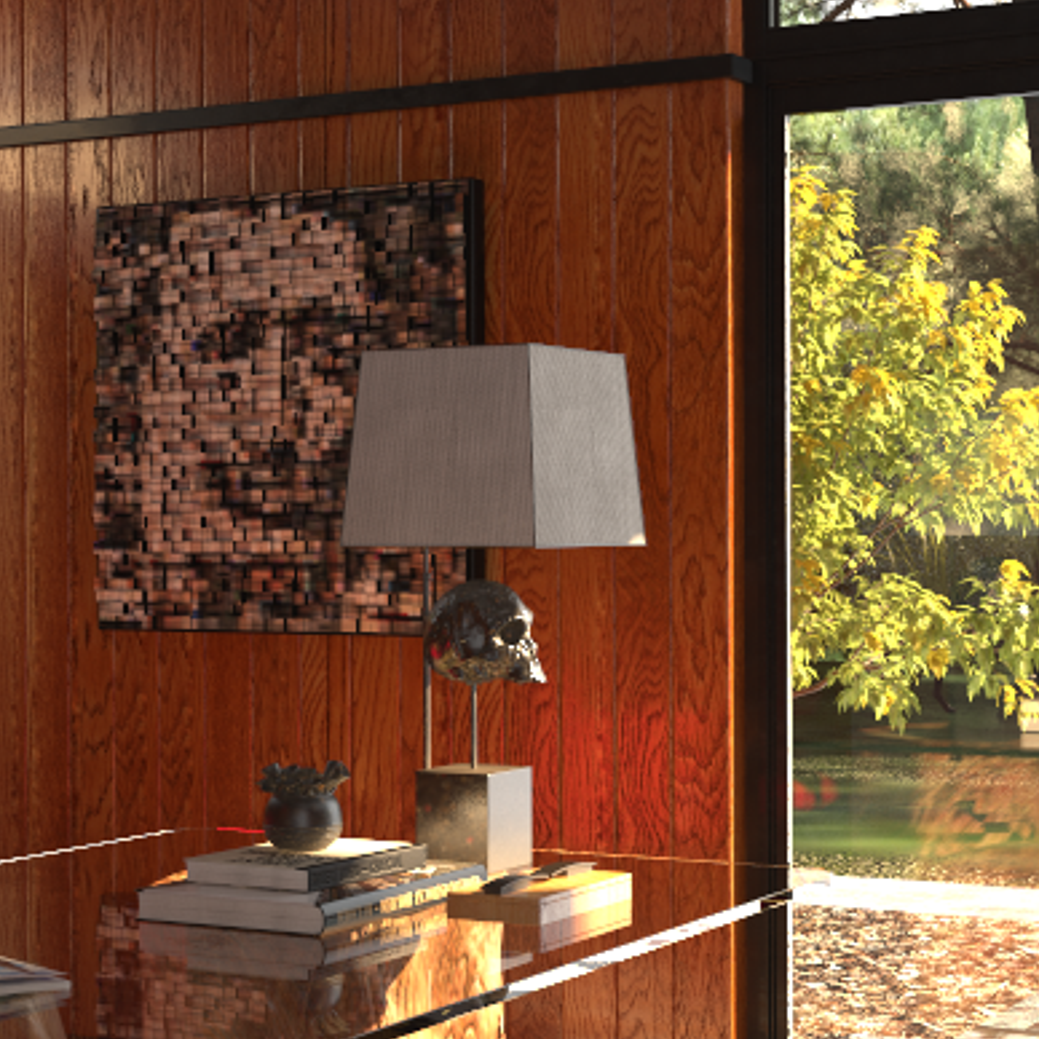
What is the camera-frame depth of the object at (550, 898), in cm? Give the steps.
Edges: (446, 906), (631, 886)
True size parallel to the image plane ≈ 23.6 cm
Size in pixels = √((631 − 446)² + (906 − 886)²) = 186 px
Focal length ≈ 2370 px
Distance from the camera = focal length × true size ÷ size in pixels = 2370 × 23.6 ÷ 186 = 300.7 cm
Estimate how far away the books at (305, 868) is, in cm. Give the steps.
Edges: (185, 872), (426, 859)
True size parallel to the image plane ≈ 31.0 cm
Size in pixels = √((426 − 185)² + (872 − 859)²) = 241 px
Distance from the camera = focal length × true size ÷ size in pixels = 2370 × 31.0 ÷ 241 = 304.9 cm
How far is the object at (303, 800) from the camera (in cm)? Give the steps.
Edges: (300, 764), (300, 853)
True size parallel to the image plane ≈ 11.4 cm
Size in pixels = 853 − 764 = 89 px
Distance from the camera = focal length × true size ÷ size in pixels = 2370 × 11.4 ÷ 89 = 303.6 cm
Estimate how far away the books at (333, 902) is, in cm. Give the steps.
Edges: (137, 915), (473, 891)
True size parallel to the image plane ≈ 43.1 cm
Size in pixels = √((473 − 137)² + (915 − 891)²) = 337 px
Distance from the camera = focal length × true size ÷ size in pixels = 2370 × 43.1 ÷ 337 = 303.1 cm
